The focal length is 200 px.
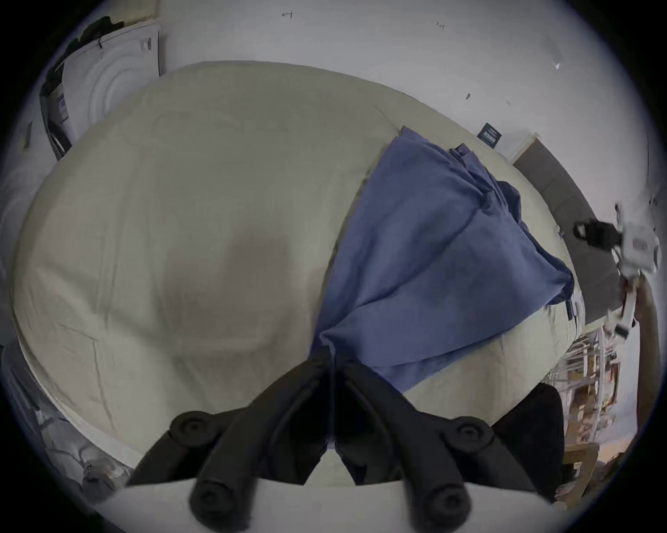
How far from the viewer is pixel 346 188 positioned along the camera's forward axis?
20.0 cm

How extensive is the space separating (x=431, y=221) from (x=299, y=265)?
0.532ft

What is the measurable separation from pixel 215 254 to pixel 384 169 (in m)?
0.212

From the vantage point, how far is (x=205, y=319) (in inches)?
4.51

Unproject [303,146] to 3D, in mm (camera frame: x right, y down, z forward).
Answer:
(-37, -147, 209)

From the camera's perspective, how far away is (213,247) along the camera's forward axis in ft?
0.445

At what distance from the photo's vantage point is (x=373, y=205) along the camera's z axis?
19.7 centimetres

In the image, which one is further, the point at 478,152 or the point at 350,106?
the point at 478,152

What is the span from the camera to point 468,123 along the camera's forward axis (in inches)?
30.47

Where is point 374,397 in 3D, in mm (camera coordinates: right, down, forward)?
(15, 50, 64)

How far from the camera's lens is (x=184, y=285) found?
0.117m

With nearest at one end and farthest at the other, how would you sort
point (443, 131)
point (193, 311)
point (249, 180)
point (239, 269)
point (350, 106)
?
point (193, 311) < point (239, 269) < point (249, 180) < point (350, 106) < point (443, 131)

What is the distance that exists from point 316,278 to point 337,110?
0.330 m

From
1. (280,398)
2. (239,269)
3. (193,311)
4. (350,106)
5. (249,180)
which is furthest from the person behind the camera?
(350,106)

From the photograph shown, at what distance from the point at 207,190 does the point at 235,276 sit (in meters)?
0.093

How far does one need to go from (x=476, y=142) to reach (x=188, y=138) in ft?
3.515

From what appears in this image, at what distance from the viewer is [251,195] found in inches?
6.35

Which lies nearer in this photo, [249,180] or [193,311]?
[193,311]

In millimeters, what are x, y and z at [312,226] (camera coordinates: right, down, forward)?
(-19, -36, 169)

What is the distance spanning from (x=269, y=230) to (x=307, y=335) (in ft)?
0.289

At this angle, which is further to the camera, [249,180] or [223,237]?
[249,180]

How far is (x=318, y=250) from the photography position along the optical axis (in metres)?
0.164

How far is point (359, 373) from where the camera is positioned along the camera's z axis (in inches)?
3.14
